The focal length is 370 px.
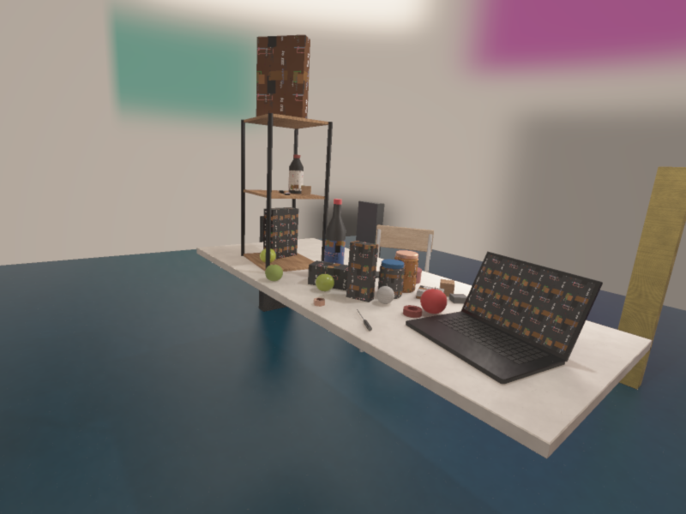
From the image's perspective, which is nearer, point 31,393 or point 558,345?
point 558,345

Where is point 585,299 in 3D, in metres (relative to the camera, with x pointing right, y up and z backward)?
(0.566, -0.099, -0.869)

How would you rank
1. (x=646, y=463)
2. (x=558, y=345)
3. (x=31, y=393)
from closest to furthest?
(x=558, y=345) < (x=646, y=463) < (x=31, y=393)

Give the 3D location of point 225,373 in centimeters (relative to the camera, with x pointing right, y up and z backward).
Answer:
(-70.3, -70.3, -223.5)

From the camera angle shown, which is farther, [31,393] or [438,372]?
[31,393]

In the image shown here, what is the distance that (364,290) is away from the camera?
1.189 metres

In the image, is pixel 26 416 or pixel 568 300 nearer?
pixel 568 300

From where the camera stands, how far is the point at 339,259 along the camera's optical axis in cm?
140.1

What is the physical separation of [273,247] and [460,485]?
1259 millimetres

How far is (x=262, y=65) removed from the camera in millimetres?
1422

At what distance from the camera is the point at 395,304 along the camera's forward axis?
118.9cm

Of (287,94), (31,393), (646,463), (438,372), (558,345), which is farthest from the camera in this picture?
(31,393)

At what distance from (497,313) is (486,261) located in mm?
166

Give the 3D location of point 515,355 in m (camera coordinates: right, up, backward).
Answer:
(0.403, -0.229, -0.867)

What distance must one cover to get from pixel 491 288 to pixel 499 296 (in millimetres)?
37

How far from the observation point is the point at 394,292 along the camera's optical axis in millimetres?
1226

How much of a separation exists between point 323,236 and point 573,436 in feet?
5.334

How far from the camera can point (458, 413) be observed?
2.004 meters

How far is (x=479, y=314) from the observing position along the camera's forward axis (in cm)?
107.7

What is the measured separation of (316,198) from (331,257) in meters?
0.260

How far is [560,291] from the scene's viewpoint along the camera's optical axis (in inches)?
36.18

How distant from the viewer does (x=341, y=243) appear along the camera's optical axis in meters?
1.390

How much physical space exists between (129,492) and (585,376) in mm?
1593
